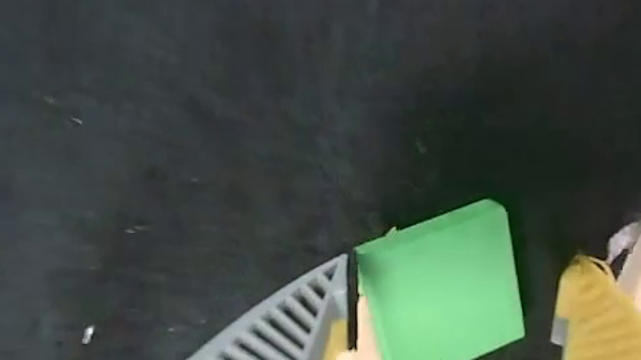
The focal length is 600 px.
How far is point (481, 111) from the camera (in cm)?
13.1
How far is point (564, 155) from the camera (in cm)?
13.5
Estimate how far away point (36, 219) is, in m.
0.130
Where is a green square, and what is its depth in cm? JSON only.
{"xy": [441, 293], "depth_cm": 13.0}
